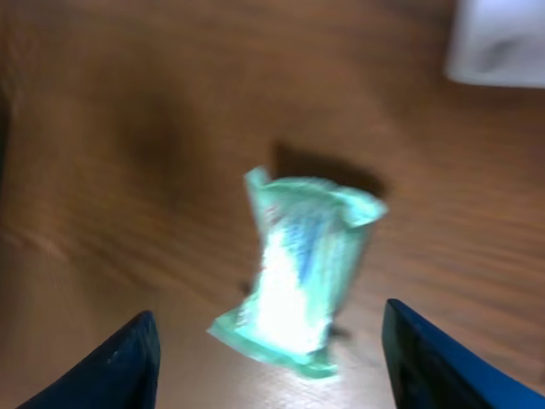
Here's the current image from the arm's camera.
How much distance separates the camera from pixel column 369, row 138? Estimated at 23.3 cm.
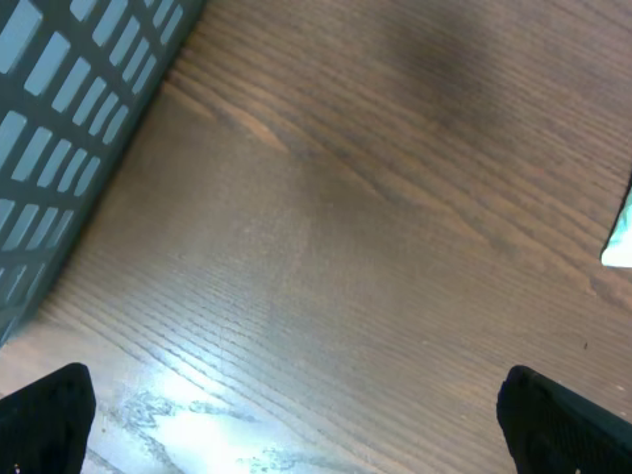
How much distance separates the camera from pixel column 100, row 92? Estimated at 21.8 cm.
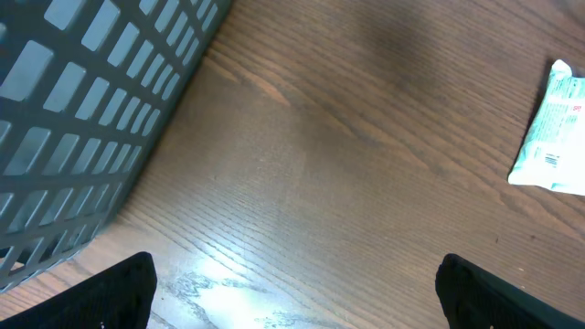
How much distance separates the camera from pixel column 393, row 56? Estimated at 32.0 cm.
